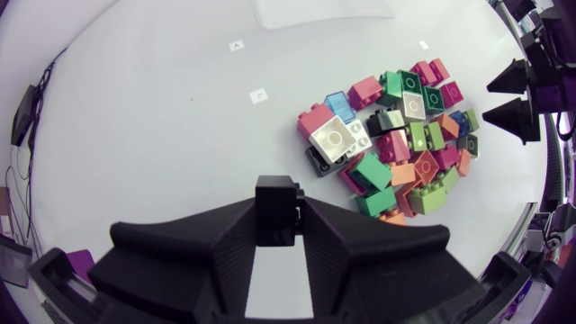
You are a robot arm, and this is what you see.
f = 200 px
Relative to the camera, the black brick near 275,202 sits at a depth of 9.8 cm.
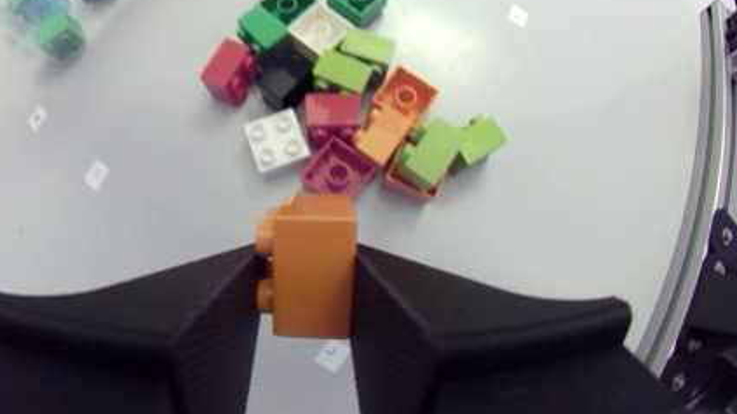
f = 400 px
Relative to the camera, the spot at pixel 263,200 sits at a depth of 23.7 cm.
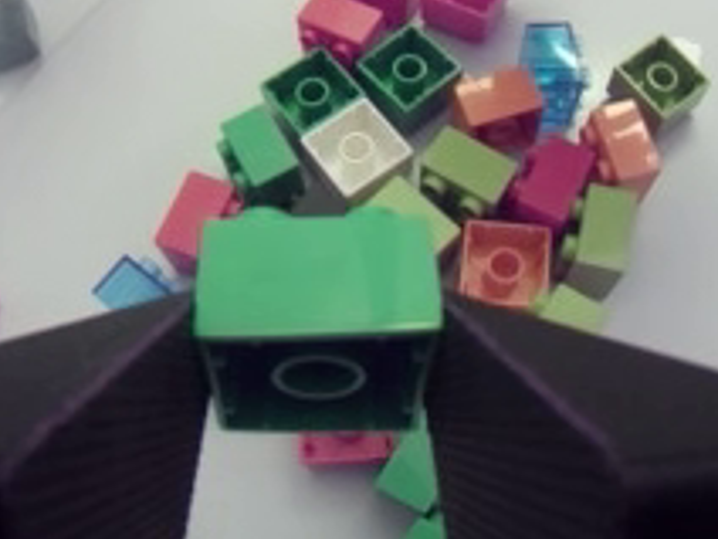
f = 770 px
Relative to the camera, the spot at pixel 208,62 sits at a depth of 33.5 cm.
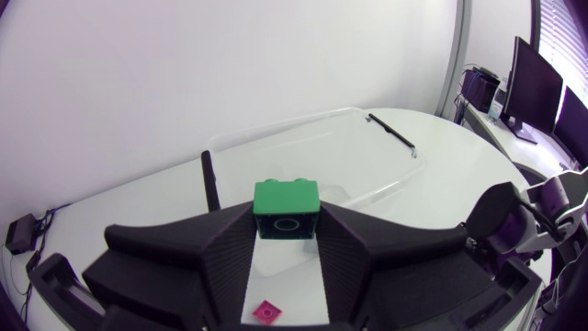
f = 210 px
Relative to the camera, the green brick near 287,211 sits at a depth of 9.6 cm.
